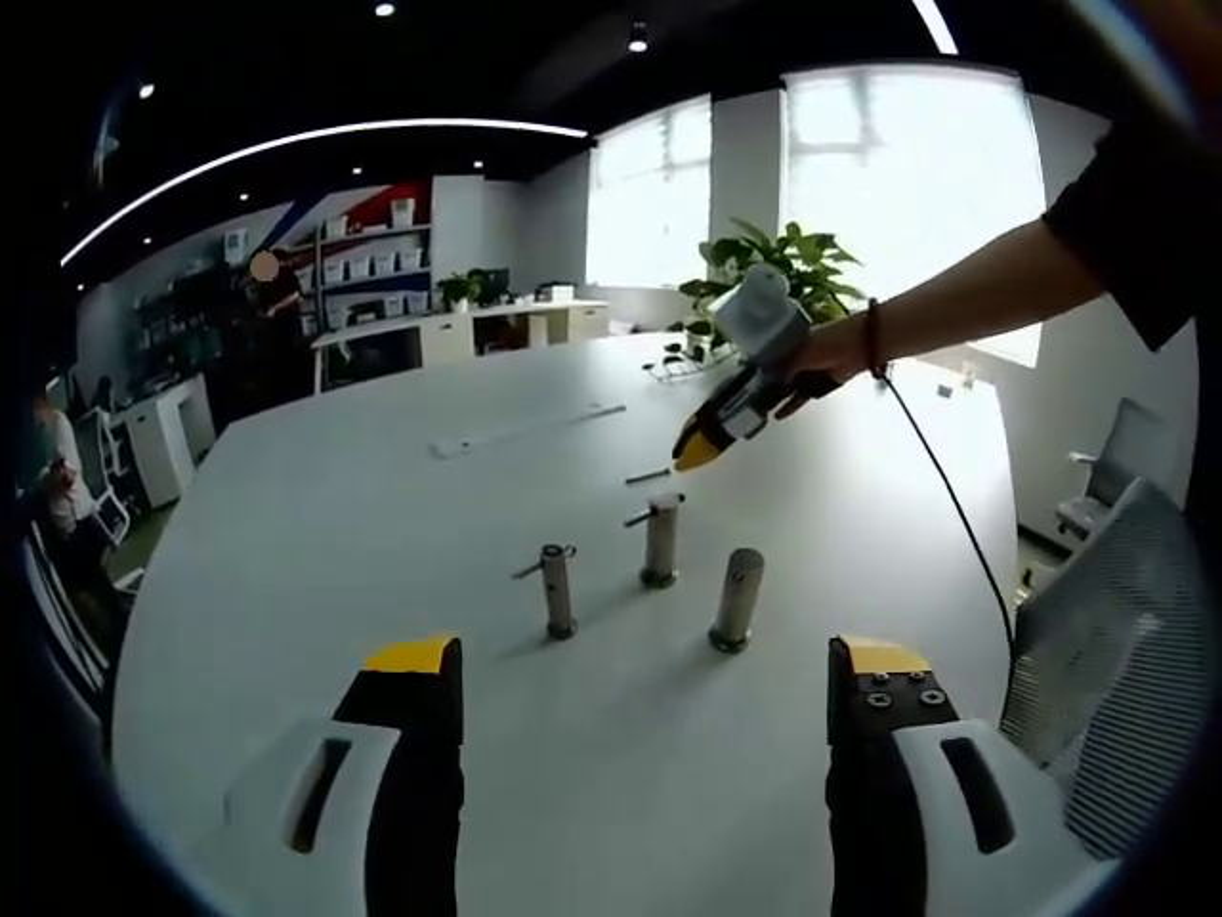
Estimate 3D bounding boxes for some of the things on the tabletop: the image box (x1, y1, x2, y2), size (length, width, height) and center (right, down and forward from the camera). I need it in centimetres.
metal cylinder: [708, 548, 766, 653], [2.2, 1.5, 6.5], [7.0, 8.3, 20.7] cm
metal cylinder: [540, 544, 577, 640], [1.5, 0.8, 6.3], [-2.9, 7.9, 21.8] cm

